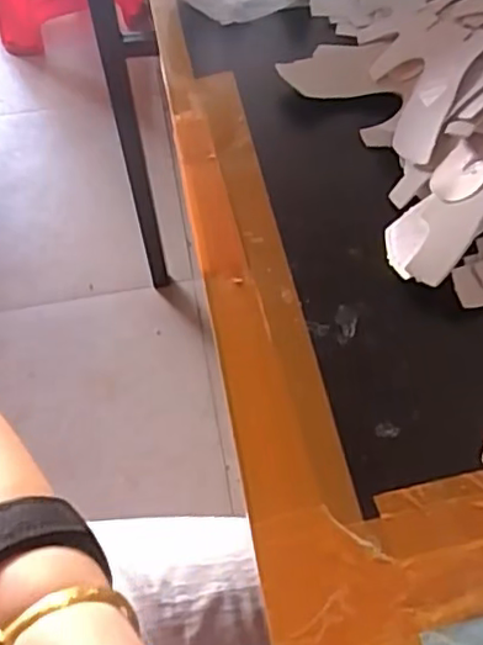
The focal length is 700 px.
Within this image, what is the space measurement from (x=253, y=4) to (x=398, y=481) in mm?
367

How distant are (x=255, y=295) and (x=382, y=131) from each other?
13.9 cm

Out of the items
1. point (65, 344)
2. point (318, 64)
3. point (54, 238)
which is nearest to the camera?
point (318, 64)

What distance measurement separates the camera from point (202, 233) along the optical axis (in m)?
0.391

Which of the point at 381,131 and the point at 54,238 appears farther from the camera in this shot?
the point at 54,238

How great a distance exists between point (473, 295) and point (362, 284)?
2.15 inches

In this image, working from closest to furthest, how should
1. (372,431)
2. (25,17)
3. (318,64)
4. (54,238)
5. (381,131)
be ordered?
(372,431) → (381,131) → (318,64) → (54,238) → (25,17)

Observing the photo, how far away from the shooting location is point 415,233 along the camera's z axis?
14.11 inches

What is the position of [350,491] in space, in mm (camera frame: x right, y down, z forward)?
(45, 68, 298)

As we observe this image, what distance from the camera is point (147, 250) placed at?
1302 millimetres

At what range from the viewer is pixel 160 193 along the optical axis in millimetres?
1353

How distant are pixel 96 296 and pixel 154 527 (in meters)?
0.813

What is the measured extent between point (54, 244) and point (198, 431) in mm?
517

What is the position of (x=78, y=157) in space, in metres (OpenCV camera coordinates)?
(-0.353, -0.358, 1.481)

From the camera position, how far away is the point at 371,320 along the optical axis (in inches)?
13.61

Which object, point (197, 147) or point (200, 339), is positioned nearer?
point (197, 147)

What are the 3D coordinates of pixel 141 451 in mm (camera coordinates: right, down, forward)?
(-150, 189, 1083)

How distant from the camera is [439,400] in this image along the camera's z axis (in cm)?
31.5

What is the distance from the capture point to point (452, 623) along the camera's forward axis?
0.882 feet

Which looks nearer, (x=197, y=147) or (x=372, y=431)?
(x=372, y=431)

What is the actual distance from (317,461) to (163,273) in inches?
40.41

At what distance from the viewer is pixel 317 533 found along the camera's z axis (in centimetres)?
28.9

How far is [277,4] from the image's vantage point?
49.8 centimetres
